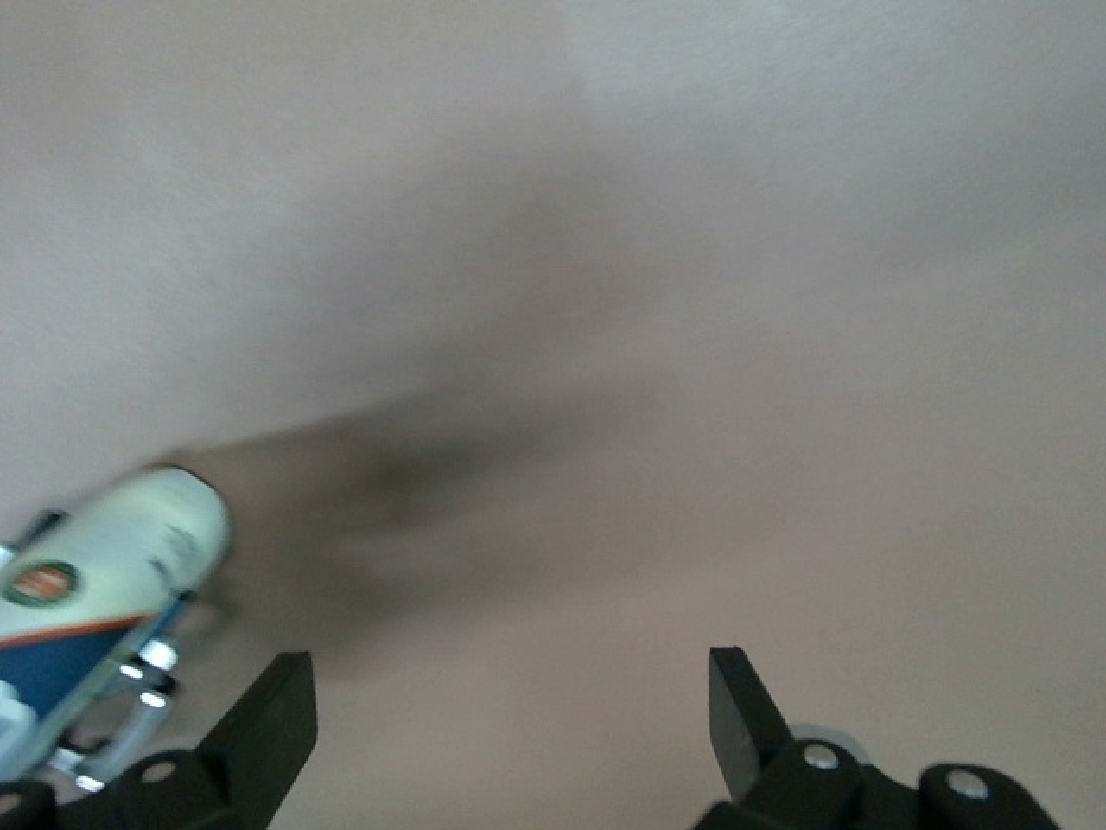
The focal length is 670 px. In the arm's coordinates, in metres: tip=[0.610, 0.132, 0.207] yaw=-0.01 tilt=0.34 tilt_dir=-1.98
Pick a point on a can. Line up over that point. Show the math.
Can: pixel (113, 561)
Where the gripper would land: (585, 365)
Error right in the picture ~ -0.225 m
Error up in the picture ~ -0.075 m
Picture right, in the arm's axes = (cos(yaw), sin(yaw)) = (cos(-0.01), sin(-0.01)) = (1.000, -0.010)
Picture up, in the arm's axes = (-sin(yaw), cos(yaw)) = (0.010, 1.000)
Move = error right * picture right + error up * picture up = -0.225 * (1.000, -0.010) + (-0.075) * (0.010, 1.000) = (-0.226, -0.073) m
New position = tip + move = (0.610, 0.132) + (-0.226, -0.073) = (0.384, 0.059) m
Distance to move = sqrt((-0.226)**2 + (-0.073)**2) = 0.237 m
Lined up already (within 0.02 m)? 0.237 >= 0.02, so no
